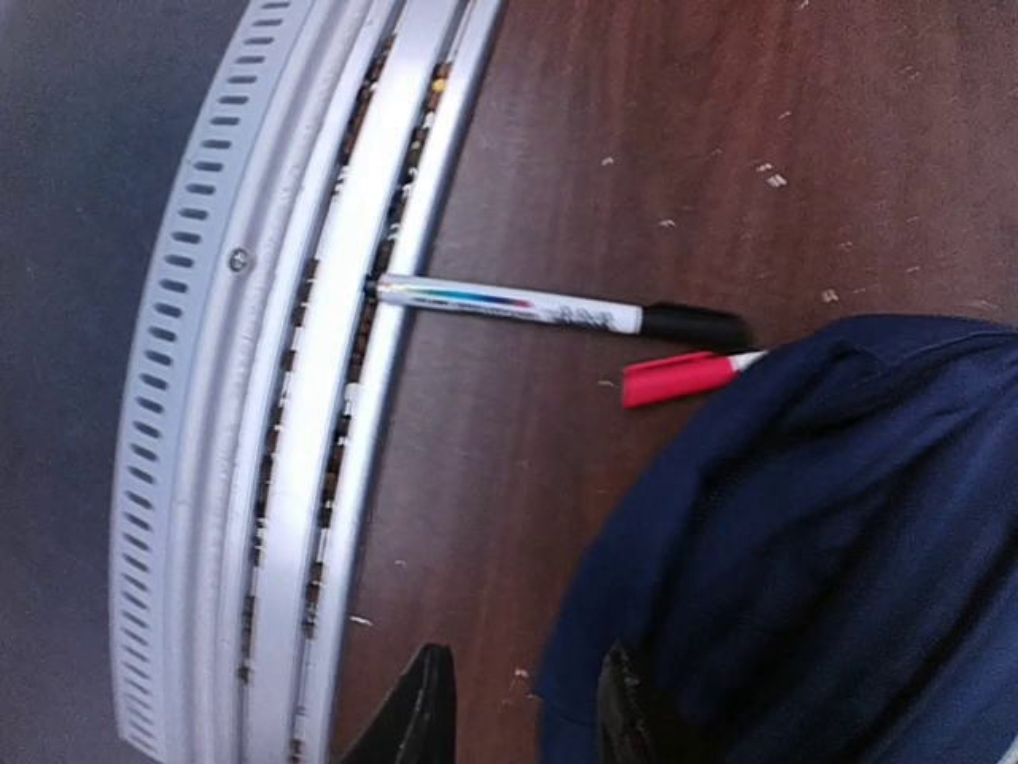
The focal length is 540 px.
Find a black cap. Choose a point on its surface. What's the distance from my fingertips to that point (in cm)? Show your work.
Where the fingertips would meet: at (525, 667), depth ≈ 9.2 cm
Black cap: at (695, 327), depth ≈ 18.6 cm
Ahead = object depth - fingertip depth = 18.6 - 9.2 = 9.4 cm
Right of the fingertips ≈ 6.2 cm
Down from the fingertips ≈ -7.3 cm
Straight-line distance = sqrt(ahead^2 + right^2 + down^2) = sqrt(9.4^2 + 6.2^2 + (-7.3)^2) = 13.4 cm
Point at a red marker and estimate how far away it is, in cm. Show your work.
Pixel: (678, 378)
Opposite edges: (688, 353), (696, 393)
Span in pixels = sqrt((696 - 688)^2 + (393 - 353)^2) = 41 px
Actual span ≈ 1.5 cm
Depth = focal length * actual span / span in pixels = 540 * 1.5 / 41 = 19.8 cm
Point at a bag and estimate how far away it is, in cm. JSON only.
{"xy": [827, 557], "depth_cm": 12.4}
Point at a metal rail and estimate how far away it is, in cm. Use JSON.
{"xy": [287, 398], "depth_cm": 20.3}
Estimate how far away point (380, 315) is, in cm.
19.9
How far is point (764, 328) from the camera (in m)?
0.189
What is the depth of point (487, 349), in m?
0.197
